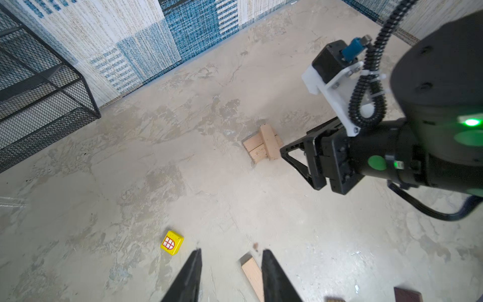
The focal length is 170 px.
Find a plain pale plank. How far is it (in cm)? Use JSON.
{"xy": [272, 148], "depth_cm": 35.0}
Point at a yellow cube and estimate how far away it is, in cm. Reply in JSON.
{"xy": [173, 239], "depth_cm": 30.9}
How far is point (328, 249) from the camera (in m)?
0.304
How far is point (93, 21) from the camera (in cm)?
34.2
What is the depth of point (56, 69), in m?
0.322
